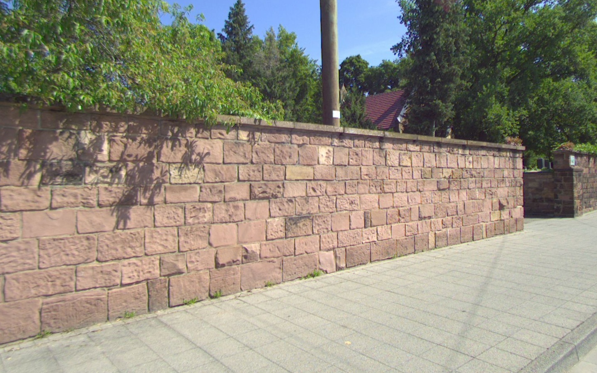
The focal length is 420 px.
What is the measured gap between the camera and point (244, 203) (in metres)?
4.80

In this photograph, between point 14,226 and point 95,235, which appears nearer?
point 14,226

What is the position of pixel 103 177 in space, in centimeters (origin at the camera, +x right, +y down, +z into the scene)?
(-179, -8, 381)

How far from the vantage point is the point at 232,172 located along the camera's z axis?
4695 millimetres

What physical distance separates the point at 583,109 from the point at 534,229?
75.5ft

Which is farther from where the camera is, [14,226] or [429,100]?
[429,100]

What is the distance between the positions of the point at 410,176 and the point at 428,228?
981mm

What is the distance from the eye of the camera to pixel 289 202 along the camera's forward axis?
5.22 meters

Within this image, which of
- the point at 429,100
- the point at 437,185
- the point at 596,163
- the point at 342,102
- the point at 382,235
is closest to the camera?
the point at 382,235

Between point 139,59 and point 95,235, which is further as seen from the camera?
point 139,59

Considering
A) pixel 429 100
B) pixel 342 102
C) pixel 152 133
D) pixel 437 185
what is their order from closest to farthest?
pixel 152 133, pixel 437 185, pixel 429 100, pixel 342 102

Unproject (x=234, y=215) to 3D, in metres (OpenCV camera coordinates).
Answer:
(-0.72, 0.32, 4.71)

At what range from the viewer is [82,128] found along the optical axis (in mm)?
3698

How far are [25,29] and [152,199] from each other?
172 cm

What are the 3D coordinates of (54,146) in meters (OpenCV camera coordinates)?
(-2.10, -0.33, 3.57)

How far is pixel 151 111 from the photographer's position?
400 centimetres

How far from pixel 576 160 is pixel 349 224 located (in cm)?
1113

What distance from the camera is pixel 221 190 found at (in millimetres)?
4600

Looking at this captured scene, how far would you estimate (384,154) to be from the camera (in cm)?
647

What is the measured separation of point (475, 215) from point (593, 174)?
9387 mm

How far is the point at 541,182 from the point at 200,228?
1340 centimetres

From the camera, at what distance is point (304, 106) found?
41844 millimetres

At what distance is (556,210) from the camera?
13.4 meters
